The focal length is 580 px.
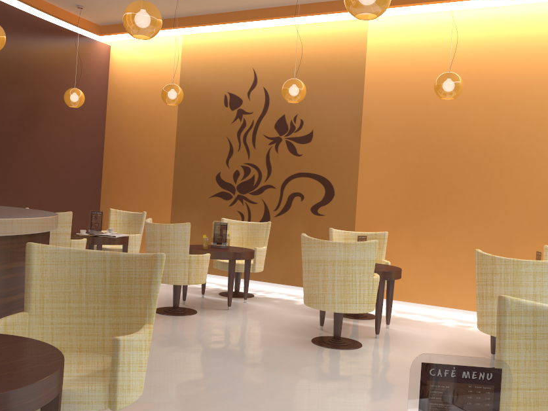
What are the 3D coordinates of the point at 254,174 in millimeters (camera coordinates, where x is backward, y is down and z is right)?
(-8663, -465, -294)

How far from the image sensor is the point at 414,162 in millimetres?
7598

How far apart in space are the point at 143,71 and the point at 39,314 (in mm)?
7366

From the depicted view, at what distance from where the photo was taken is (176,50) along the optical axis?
9353 mm

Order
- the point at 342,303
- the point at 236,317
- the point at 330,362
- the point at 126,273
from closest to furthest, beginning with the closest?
the point at 126,273 < the point at 330,362 < the point at 342,303 < the point at 236,317

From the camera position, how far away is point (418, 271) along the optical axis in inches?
297

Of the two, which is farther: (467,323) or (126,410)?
(467,323)

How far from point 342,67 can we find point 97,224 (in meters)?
4.02

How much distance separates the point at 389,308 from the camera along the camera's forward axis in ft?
20.8

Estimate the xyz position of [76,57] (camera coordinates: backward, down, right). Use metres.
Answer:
(-8.57, -2.21, -2.93)

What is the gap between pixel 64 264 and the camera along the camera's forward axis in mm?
2996

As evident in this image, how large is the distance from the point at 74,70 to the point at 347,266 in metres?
6.28

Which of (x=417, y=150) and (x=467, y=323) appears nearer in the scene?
(x=467, y=323)

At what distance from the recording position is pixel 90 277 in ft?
9.93

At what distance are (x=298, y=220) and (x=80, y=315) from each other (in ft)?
18.0

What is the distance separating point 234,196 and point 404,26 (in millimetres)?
3413

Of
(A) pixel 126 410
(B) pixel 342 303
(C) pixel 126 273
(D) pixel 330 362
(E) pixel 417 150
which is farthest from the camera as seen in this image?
(E) pixel 417 150

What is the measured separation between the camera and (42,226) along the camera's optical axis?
376cm

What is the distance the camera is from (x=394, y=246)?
769cm

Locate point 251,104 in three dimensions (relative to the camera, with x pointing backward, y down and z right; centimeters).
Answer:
(-871, -152, -33)

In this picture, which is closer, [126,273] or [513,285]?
[126,273]

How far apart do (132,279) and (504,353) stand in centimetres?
178

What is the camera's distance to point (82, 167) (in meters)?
9.57
